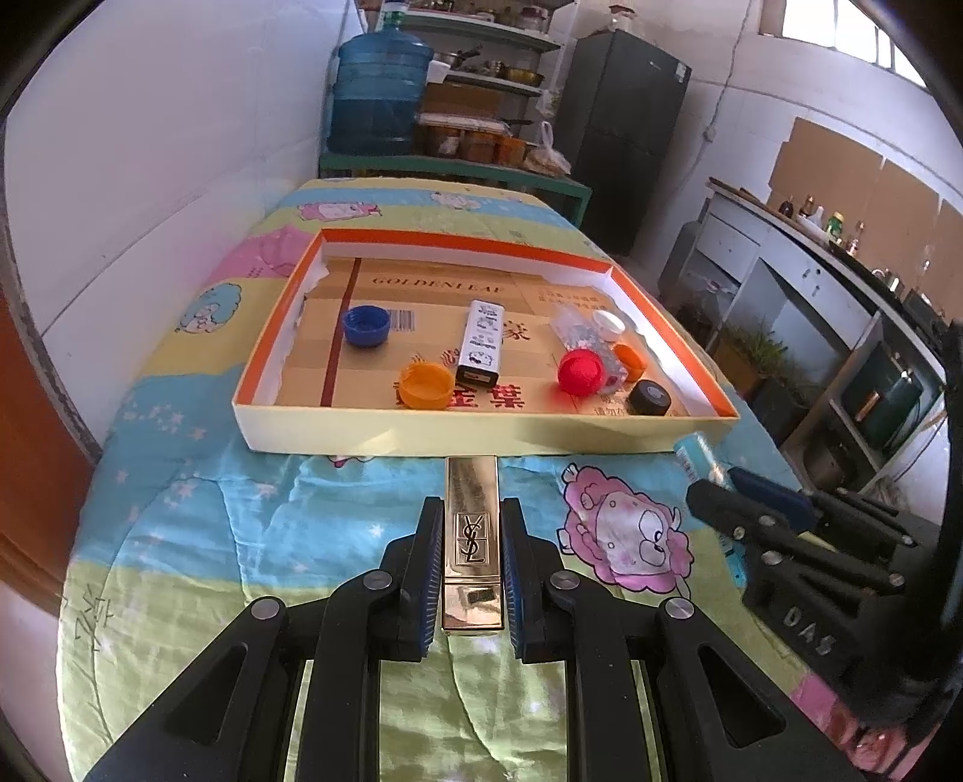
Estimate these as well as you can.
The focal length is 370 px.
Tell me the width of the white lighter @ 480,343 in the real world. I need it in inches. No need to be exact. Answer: 1 inch.
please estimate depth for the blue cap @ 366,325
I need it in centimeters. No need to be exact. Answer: 23 centimeters.
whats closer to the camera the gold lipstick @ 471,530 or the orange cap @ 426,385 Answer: The gold lipstick.
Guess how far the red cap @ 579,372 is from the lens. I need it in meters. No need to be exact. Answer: 0.23 meters.
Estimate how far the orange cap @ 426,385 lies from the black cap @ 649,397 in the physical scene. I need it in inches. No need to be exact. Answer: 6 inches.
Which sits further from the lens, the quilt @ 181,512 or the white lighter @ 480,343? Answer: The white lighter.
